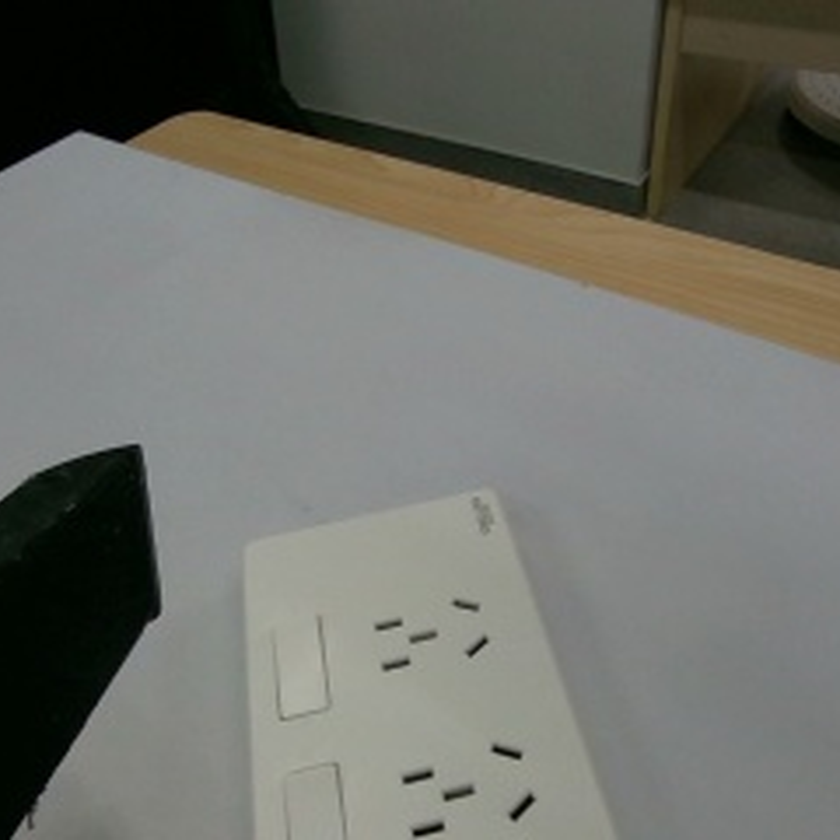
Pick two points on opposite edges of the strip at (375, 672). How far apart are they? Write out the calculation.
Physical size ~ 8.5 cm
Endpoints: (250, 679), (554, 664)
Size in pixels = sqrt((554 - 250)**2 + (679 - 664)**2) = 304 px
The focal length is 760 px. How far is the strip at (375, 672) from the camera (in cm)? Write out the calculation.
Distance = focal length * physical size / size in pixels = 760 * 8.5 / 304 = 21.2 cm
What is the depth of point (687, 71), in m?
1.36
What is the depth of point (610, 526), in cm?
26.8
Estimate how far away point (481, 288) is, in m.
0.37
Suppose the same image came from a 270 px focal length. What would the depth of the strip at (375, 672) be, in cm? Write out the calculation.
Distance = focal length * physical size / size in pixels = 270 * 8.5 / 304 = 7.5 cm
